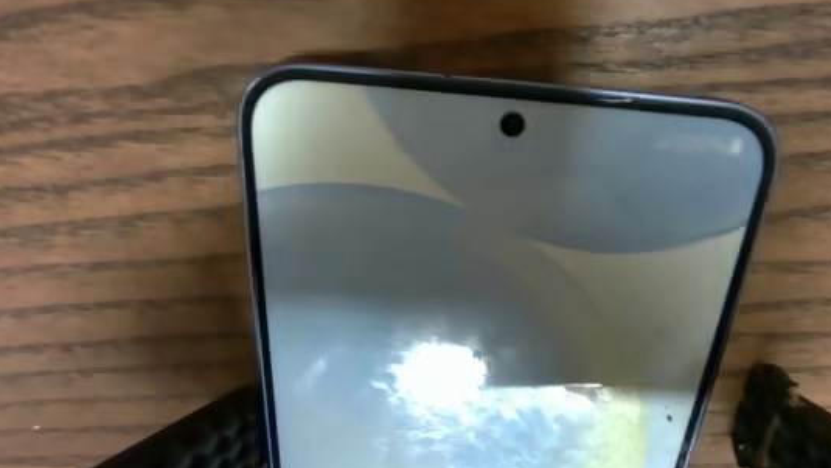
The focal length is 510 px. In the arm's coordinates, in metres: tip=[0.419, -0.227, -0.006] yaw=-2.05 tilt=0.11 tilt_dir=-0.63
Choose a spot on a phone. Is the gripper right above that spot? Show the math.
Phone: pixel (502, 224)
Where the gripper would land: (487, 413)
Gap right in the picture ≈ 0.002 m
Gap up in the picture ≈ 0.038 m
Picture right, in the arm's axes = (cos(yaw), sin(yaw)) = (cos(-2.05), sin(-2.05)) = (-0.461, -0.887)
Picture up, in the arm's axes = (-sin(yaw), cos(yaw)) = (0.887, -0.461)
Move = gap right × picture right + gap up × picture up = 0.002 × (-0.461, -0.887) + 0.038 × (0.887, -0.461) = (0.033, -0.019) m
New position = tip + move = (0.419, -0.227) + (0.033, -0.019) = (0.452, -0.246) m
Distance to move = √(0.033² + (-0.019)²) = 0.038 m
Lined up (within 0.02 m)? 0.038 ≥ 0.02, so no
